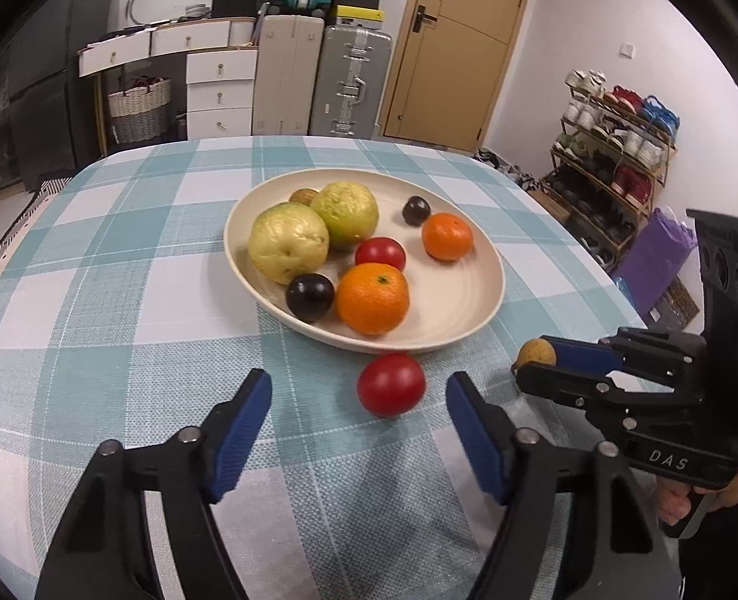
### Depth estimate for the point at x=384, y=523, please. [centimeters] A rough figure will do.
12 centimeters

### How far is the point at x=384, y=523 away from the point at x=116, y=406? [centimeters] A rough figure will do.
16 centimeters

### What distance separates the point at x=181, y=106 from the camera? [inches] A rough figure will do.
48 inches

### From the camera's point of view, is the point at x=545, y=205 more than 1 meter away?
Yes

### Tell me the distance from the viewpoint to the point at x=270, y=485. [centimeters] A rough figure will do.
12 centimeters

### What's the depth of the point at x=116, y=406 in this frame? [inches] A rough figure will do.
5 inches

